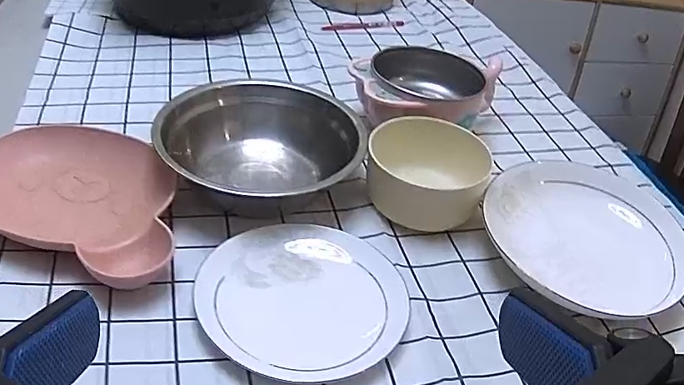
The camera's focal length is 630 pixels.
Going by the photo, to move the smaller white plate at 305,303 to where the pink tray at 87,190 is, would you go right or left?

left

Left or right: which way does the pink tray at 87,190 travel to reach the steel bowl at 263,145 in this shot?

right

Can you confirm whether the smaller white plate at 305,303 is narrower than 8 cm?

no

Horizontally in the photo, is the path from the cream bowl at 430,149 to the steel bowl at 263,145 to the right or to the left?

left

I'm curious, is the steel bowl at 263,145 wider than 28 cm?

no

